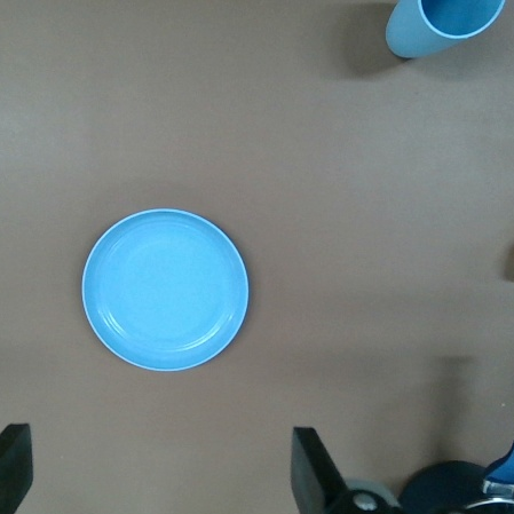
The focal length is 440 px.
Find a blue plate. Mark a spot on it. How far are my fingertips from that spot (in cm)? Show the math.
Where the fingertips would meet: at (166, 437), depth ~ 16.4 cm
Blue plate: at (165, 281), depth ~ 54.1 cm
Forward = object depth - fingertip depth = 54.1 - 16.4 = 37.7 cm
Right of the fingertips ~ -2.5 cm
Down from the fingertips ~ -5.4 cm
Total distance = sqrt(forward**2 + right**2 + down**2) = sqrt(37.7**2 + (-2.5)**2 + (-5.4)**2) = 38.2 cm
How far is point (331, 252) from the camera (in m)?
0.537
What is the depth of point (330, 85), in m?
0.501
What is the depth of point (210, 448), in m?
0.589
